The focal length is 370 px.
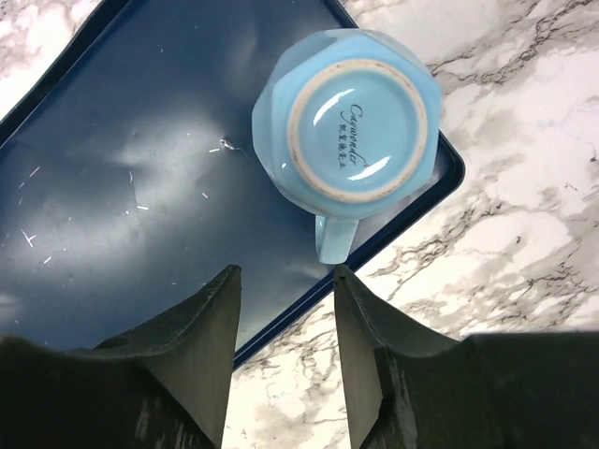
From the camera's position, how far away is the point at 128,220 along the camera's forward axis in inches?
9.65

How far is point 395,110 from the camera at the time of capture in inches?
4.76

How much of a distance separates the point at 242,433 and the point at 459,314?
200 mm

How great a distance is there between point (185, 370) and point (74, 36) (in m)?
0.221

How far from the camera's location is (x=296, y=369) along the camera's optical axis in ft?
0.933

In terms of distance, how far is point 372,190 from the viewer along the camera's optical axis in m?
0.131

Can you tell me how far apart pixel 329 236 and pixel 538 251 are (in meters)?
0.174

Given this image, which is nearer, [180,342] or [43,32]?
[180,342]

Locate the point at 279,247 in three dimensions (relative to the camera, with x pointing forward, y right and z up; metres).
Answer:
(0.252, -0.016, -0.014)

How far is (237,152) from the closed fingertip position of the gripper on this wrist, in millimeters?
113

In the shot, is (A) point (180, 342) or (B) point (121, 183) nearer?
(A) point (180, 342)

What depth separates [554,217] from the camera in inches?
9.86

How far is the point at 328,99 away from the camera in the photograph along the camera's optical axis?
12.0cm

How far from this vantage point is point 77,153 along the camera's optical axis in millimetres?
231

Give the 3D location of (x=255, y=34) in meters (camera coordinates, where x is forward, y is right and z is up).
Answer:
(0.213, -0.027, 0.112)

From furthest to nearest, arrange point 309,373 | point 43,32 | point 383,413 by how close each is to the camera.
point 309,373, point 43,32, point 383,413

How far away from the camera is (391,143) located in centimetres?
12.5

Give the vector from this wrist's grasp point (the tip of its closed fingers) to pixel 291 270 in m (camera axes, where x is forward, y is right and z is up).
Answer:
(0.109, -0.001, -0.011)

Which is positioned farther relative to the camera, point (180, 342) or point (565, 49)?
point (565, 49)

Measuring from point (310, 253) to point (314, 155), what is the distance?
0.135 metres

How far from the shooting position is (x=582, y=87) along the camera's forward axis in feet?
0.739

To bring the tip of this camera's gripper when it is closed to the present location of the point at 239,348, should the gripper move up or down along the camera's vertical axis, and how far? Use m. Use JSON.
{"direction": "down", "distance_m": 0.072}

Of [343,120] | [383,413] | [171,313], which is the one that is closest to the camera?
[383,413]

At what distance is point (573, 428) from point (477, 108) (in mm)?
236

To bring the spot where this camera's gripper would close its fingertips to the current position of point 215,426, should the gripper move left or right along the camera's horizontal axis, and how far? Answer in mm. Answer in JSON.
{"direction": "left", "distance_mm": 19}

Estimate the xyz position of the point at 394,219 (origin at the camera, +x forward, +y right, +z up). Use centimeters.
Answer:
(24.7, 6.2, 0.5)

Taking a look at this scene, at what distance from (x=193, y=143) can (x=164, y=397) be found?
0.190m
